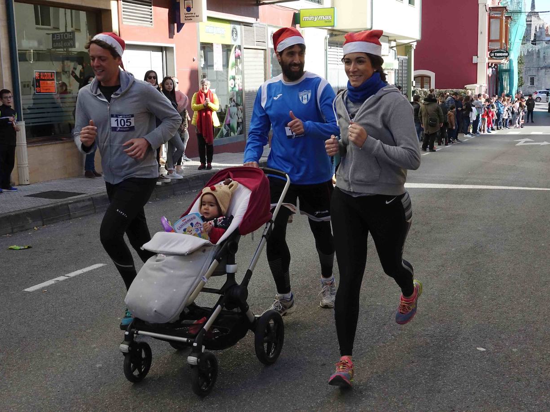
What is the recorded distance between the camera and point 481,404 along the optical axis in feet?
12.0

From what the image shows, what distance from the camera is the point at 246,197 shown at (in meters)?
4.10

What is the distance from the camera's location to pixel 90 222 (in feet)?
31.0

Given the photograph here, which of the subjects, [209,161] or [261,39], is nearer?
[209,161]

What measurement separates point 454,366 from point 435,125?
1761 cm

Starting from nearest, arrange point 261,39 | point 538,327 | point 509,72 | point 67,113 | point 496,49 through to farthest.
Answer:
point 538,327, point 67,113, point 261,39, point 496,49, point 509,72

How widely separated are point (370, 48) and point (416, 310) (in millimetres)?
2075

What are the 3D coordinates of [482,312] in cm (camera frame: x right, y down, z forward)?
(155, 80, 521)

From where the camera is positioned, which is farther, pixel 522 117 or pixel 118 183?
pixel 522 117

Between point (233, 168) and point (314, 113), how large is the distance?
696mm

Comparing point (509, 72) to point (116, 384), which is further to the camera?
point (509, 72)

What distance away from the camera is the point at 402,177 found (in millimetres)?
3921

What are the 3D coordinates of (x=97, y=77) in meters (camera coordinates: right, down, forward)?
(-1.17, -0.85, 4.55)

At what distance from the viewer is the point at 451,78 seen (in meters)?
49.5

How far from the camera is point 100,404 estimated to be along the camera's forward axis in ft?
12.1

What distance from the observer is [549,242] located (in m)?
7.67

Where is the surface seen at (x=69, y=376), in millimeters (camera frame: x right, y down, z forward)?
(-1218, 1008, 4093)

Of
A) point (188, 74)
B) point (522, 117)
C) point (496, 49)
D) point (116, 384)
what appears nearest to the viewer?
point (116, 384)

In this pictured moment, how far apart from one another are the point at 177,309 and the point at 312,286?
243 cm

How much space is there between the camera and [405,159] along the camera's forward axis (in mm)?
3678

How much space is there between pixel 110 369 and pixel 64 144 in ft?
31.5

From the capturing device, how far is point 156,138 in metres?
4.59

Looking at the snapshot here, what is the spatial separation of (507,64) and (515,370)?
2384 inches
